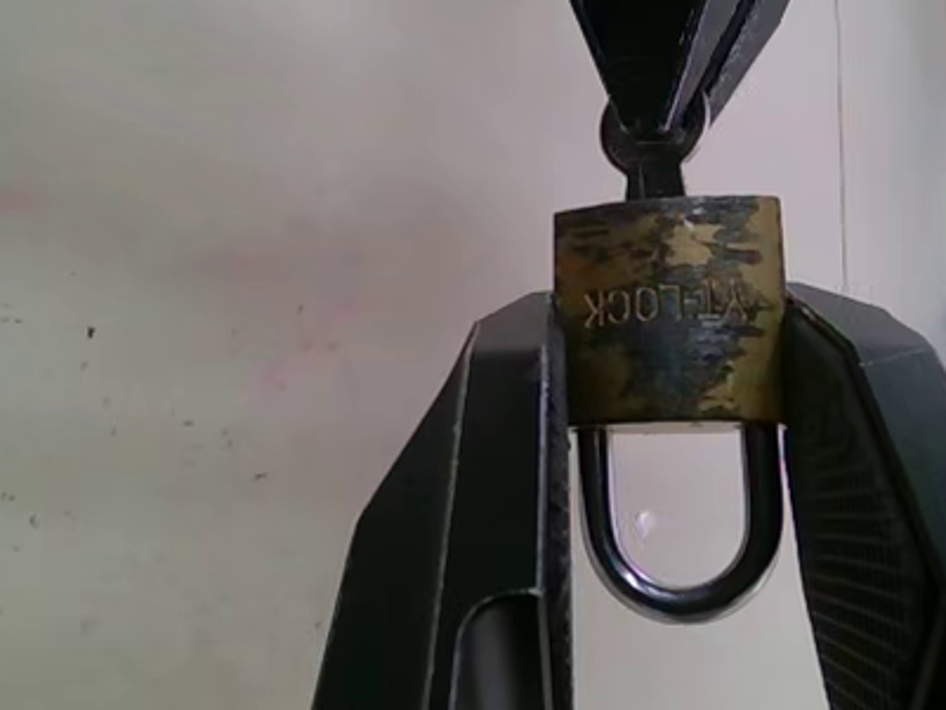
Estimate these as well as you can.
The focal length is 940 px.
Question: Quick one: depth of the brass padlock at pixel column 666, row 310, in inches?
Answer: ~3.5 inches

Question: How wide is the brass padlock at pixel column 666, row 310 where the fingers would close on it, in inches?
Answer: ~0.9 inches

